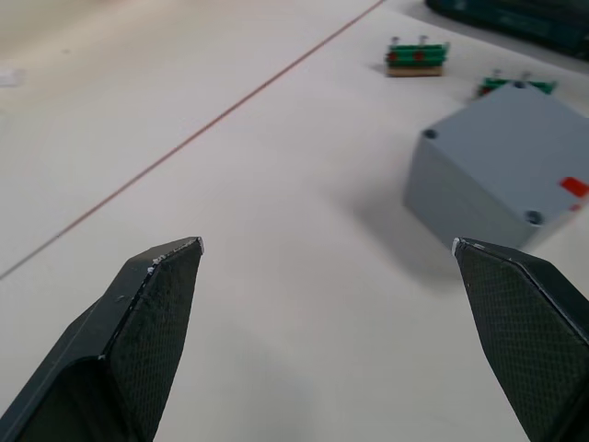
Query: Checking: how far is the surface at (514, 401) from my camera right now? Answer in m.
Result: 0.07 meters
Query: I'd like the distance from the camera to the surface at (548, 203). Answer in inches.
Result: 6 inches
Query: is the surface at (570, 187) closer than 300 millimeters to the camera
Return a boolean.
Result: true
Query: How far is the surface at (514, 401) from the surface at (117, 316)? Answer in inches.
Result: 3 inches
